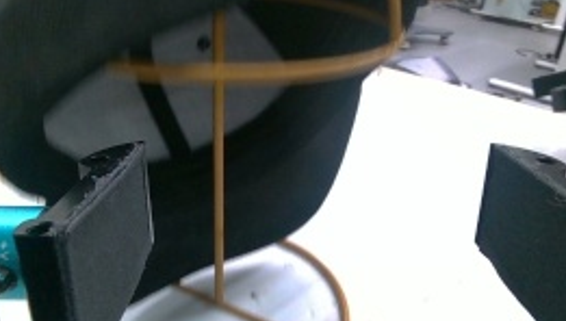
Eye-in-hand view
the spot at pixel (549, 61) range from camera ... 358 cm
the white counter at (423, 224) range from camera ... 40 cm
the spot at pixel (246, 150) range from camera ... 26 cm
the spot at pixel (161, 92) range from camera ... 23 cm
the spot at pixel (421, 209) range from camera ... 42 cm
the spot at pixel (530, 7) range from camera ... 484 cm
